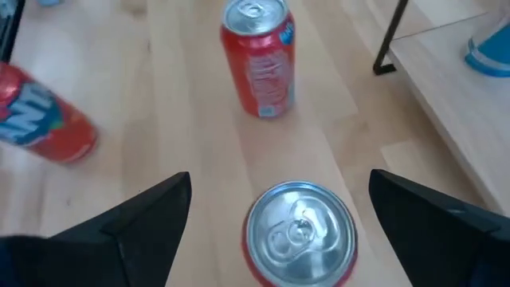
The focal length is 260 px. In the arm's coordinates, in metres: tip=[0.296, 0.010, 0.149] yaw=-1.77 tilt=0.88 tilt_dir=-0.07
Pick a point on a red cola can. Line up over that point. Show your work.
Red cola can: pixel (299, 231)
Where the gripper would land: (283, 206)
Error right in the picture ≈ 0.008 m
Error up in the picture ≈ -0.013 m
Picture right, in the arm's axes = (cos(yaw), sin(yaw)) = (cos(-1.77), sin(-1.77)) = (-0.198, -0.980)
Picture up, in the arm's axes = (-sin(yaw), cos(yaw)) = (0.980, -0.198)
Move = error right · picture right + error up · picture up = 0.008 · (-0.198, -0.980) + (-0.013) · (0.980, -0.198) = (-0.014, -0.005) m
New position = tip + move = (0.296, 0.010) + (-0.014, -0.005) = (0.282, 0.005) m
Length of the move = √((-0.014)² + (-0.005)²) = 0.015 m
Lined up to begin with (within 0.02 m)? 0.015 < 0.02, so yes
